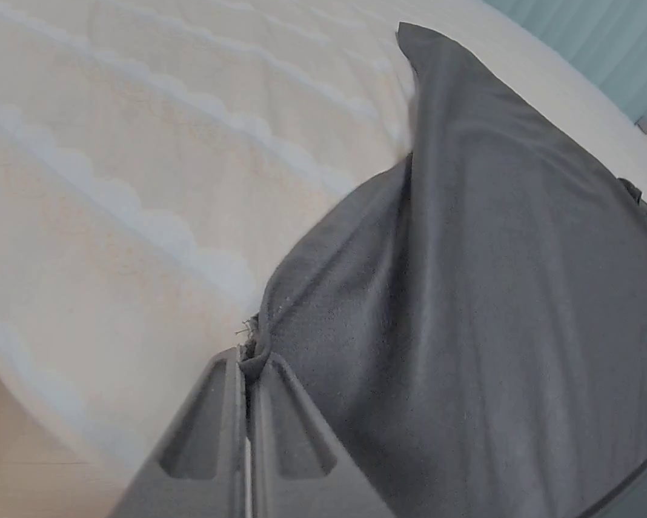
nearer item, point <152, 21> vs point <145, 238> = Point <145, 238>.
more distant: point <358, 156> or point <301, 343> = Point <358, 156>.
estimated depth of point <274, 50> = 20.2 cm.
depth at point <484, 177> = 20.4 cm.
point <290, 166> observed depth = 15.5 cm.
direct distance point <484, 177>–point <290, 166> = 13.7 cm.
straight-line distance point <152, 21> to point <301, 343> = 24.9 cm.
